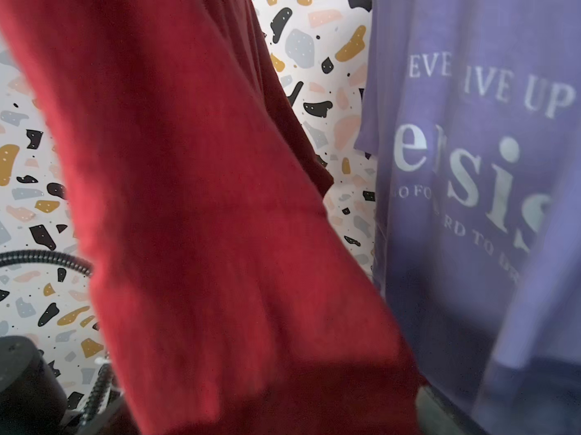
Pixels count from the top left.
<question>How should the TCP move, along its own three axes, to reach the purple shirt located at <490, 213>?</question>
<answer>11.5 cm right, 3.4 cm up and 8.4 cm forward</answer>
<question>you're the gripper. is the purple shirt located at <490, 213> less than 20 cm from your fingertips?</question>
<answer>yes</answer>
